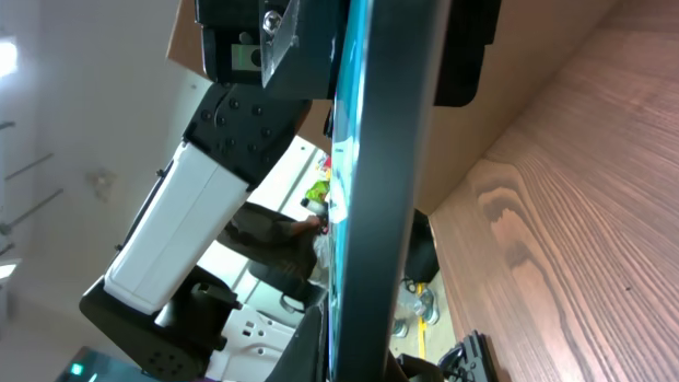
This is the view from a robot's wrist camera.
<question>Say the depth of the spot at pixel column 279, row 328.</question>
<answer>roughly 14.7 inches</answer>
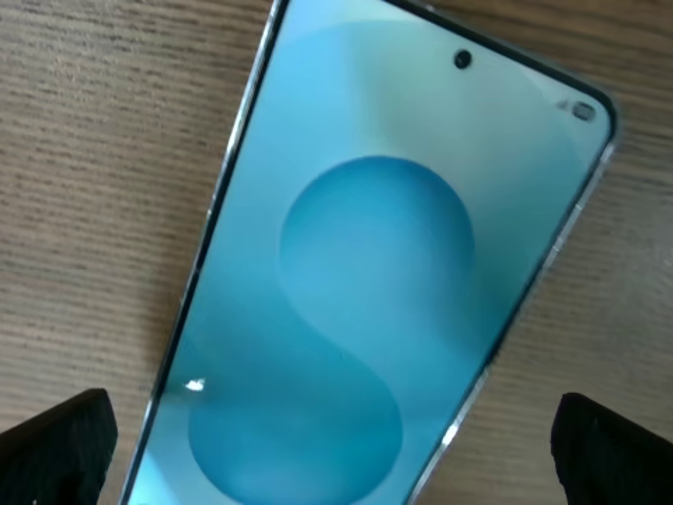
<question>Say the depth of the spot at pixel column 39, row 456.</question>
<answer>roughly 2.8 inches</answer>
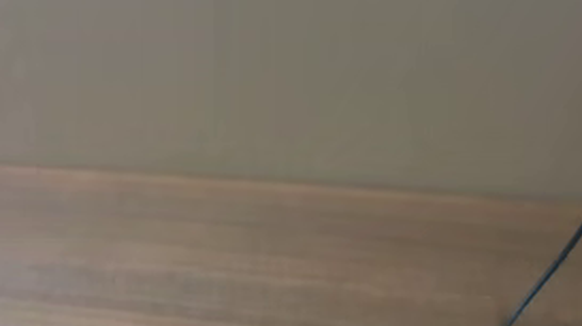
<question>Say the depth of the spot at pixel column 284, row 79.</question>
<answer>roughly 24.4 inches</answer>
